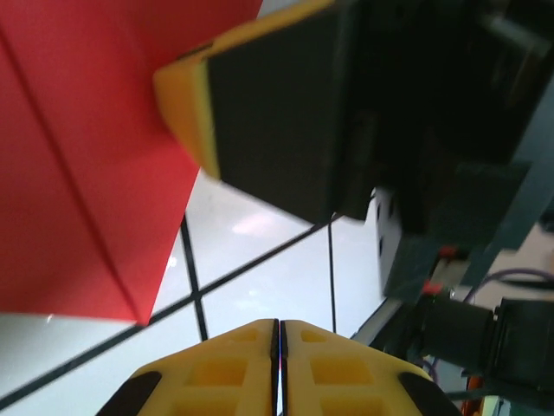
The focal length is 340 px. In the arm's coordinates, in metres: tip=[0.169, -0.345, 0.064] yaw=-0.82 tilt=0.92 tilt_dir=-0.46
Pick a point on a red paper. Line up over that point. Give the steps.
Red paper: pixel (97, 179)
Going straight down, the gripper lands at: (165, 284)
Offset right in the image ~ -0.021 m
Offset up in the image ~ 0.042 m
Image right, in the arm's axes = (cos(yaw), sin(yaw)) = (cos(-0.82), sin(-0.82)) = (0.682, -0.731)
Image up, in the arm's axes = (-sin(yaw), cos(yaw)) = (0.731, 0.682)
Move = offset right * image right + offset up * image up = -0.021 * (0.682, -0.731) + 0.042 * (0.731, 0.682) = (0.016, 0.044) m
Goal = tip + move = (0.169, -0.345) + (0.016, 0.044) = (0.185, -0.301) m
Length of the move = sqrt(0.016**2 + 0.044**2) = 0.047 m
Already lined up (within 0.02 m)? 0.047 >= 0.02, so no
